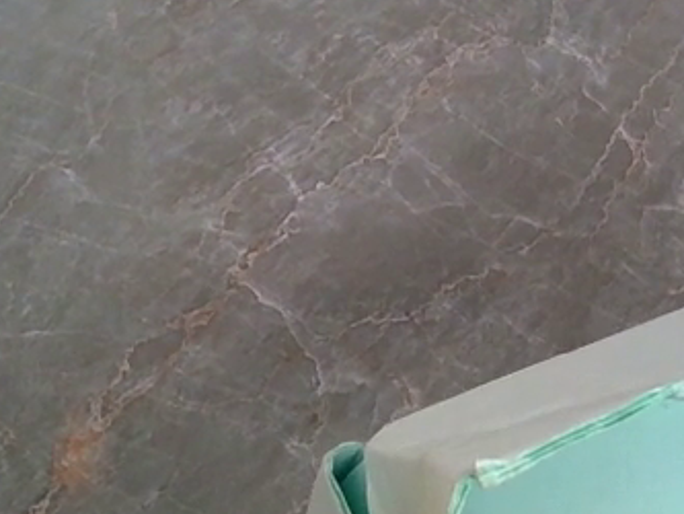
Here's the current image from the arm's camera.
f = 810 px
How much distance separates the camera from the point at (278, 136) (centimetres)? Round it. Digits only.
26
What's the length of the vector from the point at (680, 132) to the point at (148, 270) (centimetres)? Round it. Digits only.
18
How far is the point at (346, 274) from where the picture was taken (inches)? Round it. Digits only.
9
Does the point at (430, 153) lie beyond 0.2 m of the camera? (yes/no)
Yes.
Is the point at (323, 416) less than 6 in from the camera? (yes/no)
No.
